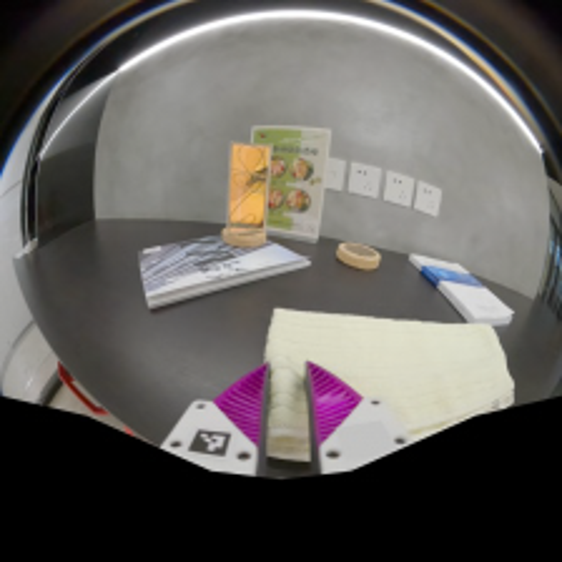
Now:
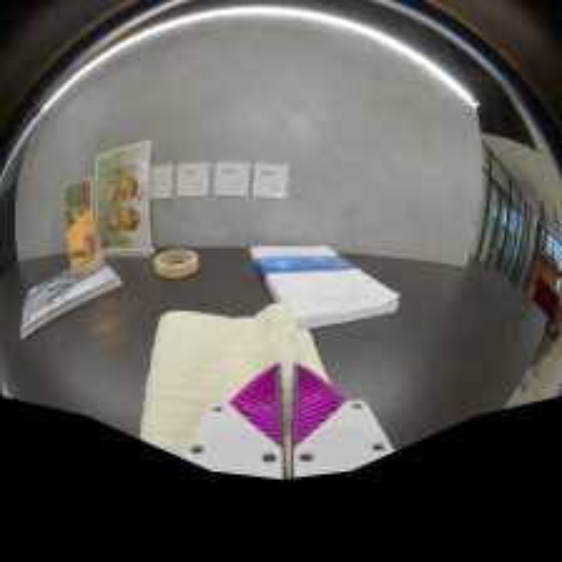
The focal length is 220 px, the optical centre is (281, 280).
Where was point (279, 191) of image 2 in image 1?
[433, 210]
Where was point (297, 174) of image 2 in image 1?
[446, 197]
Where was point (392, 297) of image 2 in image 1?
[509, 312]
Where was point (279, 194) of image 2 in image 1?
[433, 212]
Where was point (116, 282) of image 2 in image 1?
[304, 262]
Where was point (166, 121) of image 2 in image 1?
[337, 116]
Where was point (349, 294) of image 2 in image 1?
[490, 306]
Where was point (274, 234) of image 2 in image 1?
[423, 246]
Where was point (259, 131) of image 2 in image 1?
[421, 152]
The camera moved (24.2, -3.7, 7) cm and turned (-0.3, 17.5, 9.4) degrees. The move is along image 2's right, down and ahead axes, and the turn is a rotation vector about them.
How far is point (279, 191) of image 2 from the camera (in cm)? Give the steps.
Same point in image 1: (433, 210)
Lens distortion: too large to triangulate
Depth ≈ 54.3 cm
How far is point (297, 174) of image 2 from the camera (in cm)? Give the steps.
Same point in image 1: (446, 197)
Lens distortion: too large to triangulate
Depth ≈ 53.1 cm
